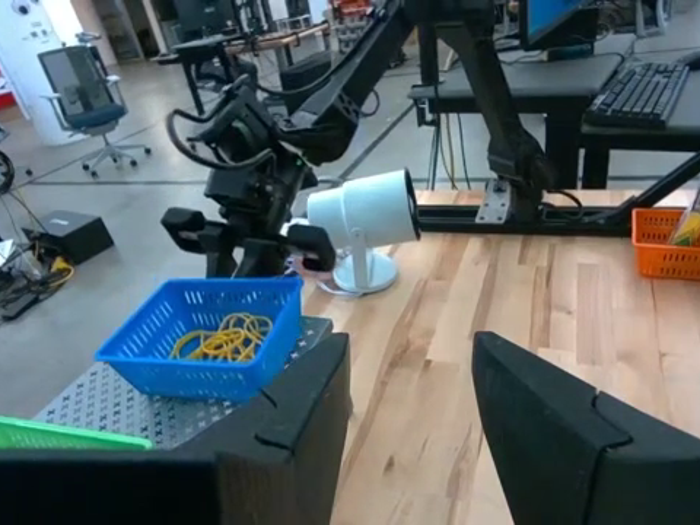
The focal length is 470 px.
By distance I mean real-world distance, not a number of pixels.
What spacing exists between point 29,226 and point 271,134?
11.670 feet

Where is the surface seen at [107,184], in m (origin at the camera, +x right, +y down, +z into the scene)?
(-2.247, -0.722, 4.463)

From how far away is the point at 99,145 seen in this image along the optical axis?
5502 mm

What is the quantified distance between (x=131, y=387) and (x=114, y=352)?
38mm

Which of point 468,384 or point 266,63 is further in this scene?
point 266,63

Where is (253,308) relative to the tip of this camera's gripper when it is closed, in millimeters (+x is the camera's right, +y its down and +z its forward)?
(-113, 27, 378)

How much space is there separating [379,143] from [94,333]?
8.773 ft

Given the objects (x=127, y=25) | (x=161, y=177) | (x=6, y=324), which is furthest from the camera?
(x=127, y=25)

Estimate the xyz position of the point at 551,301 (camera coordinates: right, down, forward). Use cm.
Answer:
(28.0, 5.4, 64.0)

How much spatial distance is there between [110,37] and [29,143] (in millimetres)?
1645

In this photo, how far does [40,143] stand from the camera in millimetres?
5831

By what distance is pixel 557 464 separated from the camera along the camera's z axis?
67 millimetres

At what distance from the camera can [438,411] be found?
51.9 centimetres

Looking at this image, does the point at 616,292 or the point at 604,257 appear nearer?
the point at 616,292

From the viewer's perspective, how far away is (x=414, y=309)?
0.681 m

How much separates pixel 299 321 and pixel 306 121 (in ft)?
0.757

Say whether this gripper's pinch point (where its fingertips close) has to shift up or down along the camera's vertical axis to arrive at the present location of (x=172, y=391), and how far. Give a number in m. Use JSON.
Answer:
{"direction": "down", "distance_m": 0.093}

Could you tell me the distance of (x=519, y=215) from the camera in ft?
2.624

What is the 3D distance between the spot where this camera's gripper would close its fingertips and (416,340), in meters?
0.529

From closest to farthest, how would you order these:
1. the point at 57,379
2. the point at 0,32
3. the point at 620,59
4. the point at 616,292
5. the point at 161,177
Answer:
the point at 616,292 < the point at 620,59 < the point at 57,379 < the point at 161,177 < the point at 0,32

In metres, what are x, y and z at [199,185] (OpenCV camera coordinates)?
(-1.243, -0.632, 3.964)

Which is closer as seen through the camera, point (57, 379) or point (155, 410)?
point (155, 410)

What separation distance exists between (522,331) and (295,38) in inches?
205.21

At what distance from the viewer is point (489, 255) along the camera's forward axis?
30.13 inches

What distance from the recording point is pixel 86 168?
475.5cm

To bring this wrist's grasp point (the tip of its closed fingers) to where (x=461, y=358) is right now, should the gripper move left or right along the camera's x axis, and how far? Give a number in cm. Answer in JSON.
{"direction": "right", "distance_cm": 12.5}

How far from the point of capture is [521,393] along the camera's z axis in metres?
0.078
